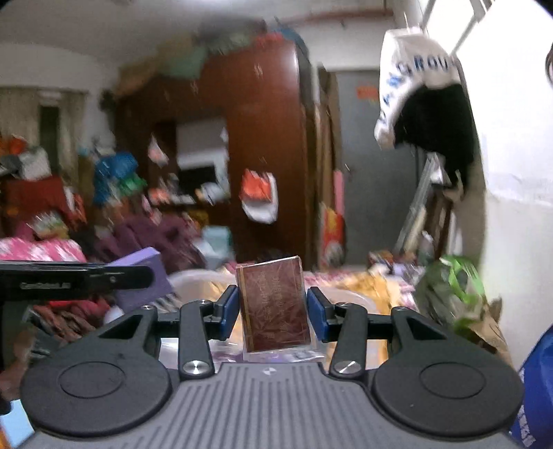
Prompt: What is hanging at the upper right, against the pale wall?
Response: White and black cloth

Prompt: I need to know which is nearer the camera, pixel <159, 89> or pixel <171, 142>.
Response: Pixel <159, 89>.

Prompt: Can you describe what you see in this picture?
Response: A dark reddish-brown rectangular item is at the black gripper in front of me, with a blurry, cluttered indoor space full of hanging cloth and assorted items behind it.

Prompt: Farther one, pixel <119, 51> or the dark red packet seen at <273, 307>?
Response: Pixel <119, 51>.

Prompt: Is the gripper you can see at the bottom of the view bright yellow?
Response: No, it's black.

